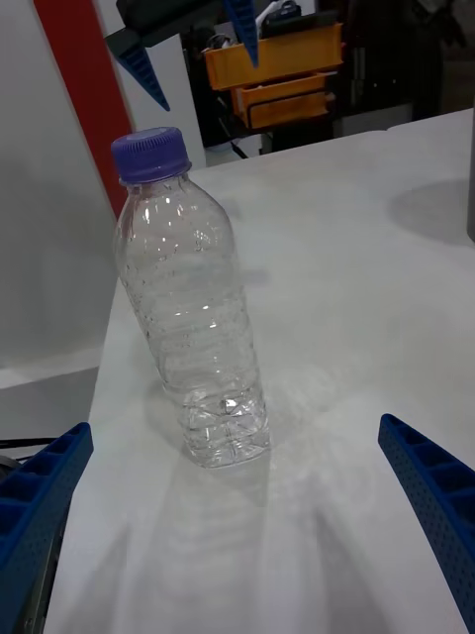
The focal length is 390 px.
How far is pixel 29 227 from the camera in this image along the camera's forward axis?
999mm

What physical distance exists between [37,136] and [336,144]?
0.699 m

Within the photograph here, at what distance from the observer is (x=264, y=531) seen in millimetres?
221

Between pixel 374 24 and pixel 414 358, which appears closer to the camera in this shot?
pixel 414 358

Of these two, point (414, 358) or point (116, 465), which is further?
point (414, 358)

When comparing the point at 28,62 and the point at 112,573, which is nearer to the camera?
the point at 112,573

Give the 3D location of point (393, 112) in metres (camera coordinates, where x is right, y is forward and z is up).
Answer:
(0.574, 1.381, 0.745)

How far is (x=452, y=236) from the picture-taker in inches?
18.41

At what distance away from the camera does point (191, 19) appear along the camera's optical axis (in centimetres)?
43.8

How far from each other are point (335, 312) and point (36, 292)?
97.2 centimetres

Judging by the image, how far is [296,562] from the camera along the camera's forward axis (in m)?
0.205

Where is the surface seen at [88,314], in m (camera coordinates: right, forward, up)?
(-0.434, 1.164, 0.016)

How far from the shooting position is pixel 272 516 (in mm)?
227

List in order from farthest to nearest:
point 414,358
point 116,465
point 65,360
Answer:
point 65,360
point 414,358
point 116,465

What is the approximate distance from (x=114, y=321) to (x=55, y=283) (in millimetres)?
758

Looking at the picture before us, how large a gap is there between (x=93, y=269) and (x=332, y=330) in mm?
892

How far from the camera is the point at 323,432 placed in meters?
0.270

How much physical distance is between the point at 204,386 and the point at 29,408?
1.109m

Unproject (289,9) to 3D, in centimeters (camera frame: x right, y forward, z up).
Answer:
(17.1, 116.9, 94.6)

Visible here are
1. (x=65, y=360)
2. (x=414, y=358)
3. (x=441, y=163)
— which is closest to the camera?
(x=414, y=358)

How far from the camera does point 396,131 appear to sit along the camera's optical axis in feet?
2.865

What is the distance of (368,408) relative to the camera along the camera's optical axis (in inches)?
11.07

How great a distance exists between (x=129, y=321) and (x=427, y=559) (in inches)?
13.40
